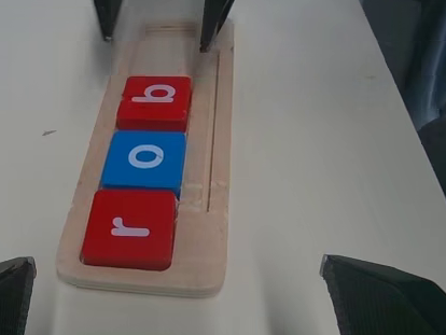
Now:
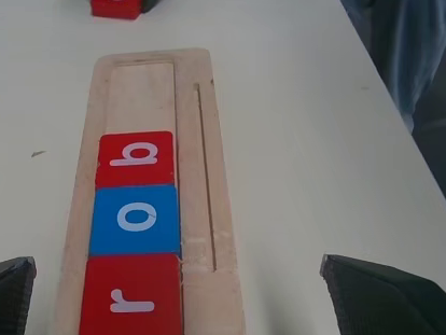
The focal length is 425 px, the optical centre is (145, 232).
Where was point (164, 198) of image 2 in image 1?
[172, 143]
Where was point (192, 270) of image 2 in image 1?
[186, 210]
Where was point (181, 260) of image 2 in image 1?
[178, 200]
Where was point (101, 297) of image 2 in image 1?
[104, 222]
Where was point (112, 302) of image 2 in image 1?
[113, 227]
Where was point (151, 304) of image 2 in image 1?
[146, 230]
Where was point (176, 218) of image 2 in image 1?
[179, 164]
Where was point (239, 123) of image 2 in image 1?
[252, 89]
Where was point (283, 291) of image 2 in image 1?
[267, 237]
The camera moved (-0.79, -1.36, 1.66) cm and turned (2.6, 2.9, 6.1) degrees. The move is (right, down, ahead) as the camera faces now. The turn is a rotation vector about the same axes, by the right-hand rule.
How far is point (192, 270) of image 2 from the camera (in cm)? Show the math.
Match in image 1: (186, 210)
Lens distortion: small
With the camera's turn undone = (186, 210) rotated by (-2.6, -2.9, -6.1) degrees = (163, 226)
Shift in y = 226 - 270 = -44 px
Pixels from centre = 226 - 232 = -6 px
Depth = (focal length * move down - pixels from centre * move ahead) / shift = (425 * (-1.36) - (-6) * 1.66) / (-44) = (-578 - (-9.96)) / (-44) = -568.04 / (-44) = 12.9 cm
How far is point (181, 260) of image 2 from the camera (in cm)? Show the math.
Match in image 1: (178, 200)
Lens distortion: small
With the camera's turn undone = (178, 200) rotated by (-2.6, -2.9, -6.1) degrees = (154, 217)
Shift in y = 217 - 260 = -43 px
Pixels from centre = 217 - 232 = -15 px
Depth = (focal length * move down - pixels from centre * move ahead) / shift = (425 * (-1.36) - (-15) * 1.66) / (-43) = (-578 - (-24.9)) / (-43) = -553.1 / (-43) = 12.9 cm
